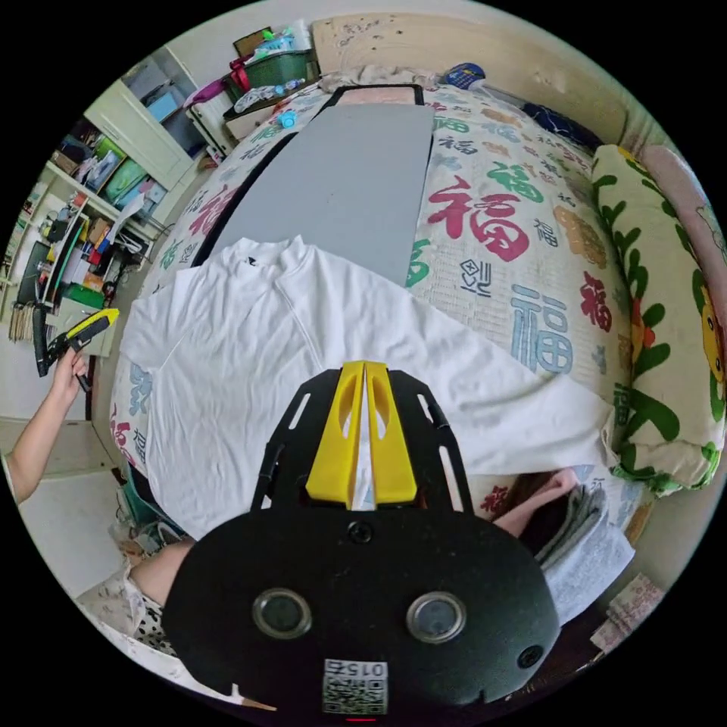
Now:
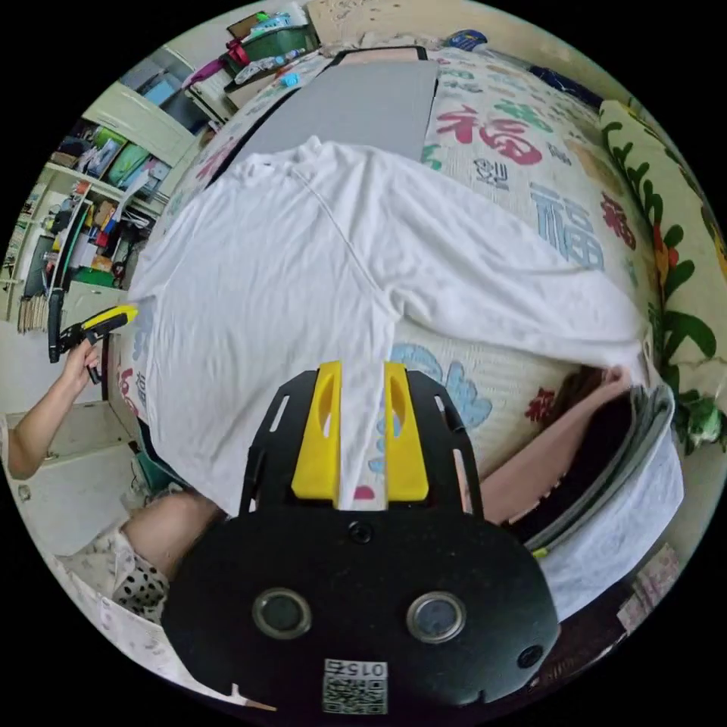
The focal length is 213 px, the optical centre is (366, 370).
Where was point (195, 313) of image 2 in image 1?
[195, 413]
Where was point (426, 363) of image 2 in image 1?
hidden
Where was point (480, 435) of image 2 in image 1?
hidden
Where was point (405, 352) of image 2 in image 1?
hidden
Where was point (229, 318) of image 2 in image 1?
[230, 430]
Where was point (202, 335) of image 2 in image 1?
[204, 437]
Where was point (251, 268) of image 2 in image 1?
[246, 387]
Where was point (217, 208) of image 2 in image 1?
[207, 301]
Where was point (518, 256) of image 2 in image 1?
[485, 385]
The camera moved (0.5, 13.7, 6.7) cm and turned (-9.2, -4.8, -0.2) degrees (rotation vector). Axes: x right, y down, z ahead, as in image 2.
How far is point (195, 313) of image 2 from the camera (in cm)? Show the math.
Match in image 1: (195, 413)
Lens distortion: too large to triangulate
Estimated depth ≈ 32.3 cm
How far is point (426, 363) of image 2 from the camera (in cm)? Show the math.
Match in image 1: hidden, so can't triangulate
Estimated depth ≈ 26.7 cm
